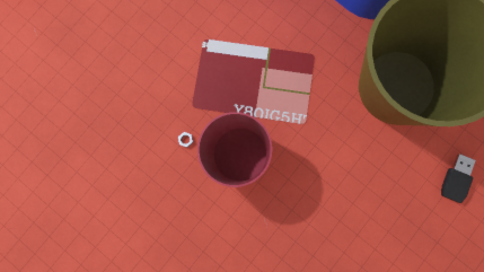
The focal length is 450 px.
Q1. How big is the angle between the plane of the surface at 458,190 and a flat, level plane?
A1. ~2 degrees

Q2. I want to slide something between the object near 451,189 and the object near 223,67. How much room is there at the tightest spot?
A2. ~10.7 cm

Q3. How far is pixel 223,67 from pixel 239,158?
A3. ~7.1 cm

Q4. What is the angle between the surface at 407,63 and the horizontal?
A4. ~0 degrees

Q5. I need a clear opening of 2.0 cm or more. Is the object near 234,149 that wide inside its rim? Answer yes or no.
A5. yes

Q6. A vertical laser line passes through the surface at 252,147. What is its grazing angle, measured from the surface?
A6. ~90 degrees

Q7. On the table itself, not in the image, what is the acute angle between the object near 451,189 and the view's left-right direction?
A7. ~67 degrees

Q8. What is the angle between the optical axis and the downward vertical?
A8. ~7 degrees

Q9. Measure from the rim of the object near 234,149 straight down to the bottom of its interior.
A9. ~5.2 cm

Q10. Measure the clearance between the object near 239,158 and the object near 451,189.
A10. ~12.5 cm

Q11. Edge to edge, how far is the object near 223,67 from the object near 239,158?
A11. ~1.0 cm

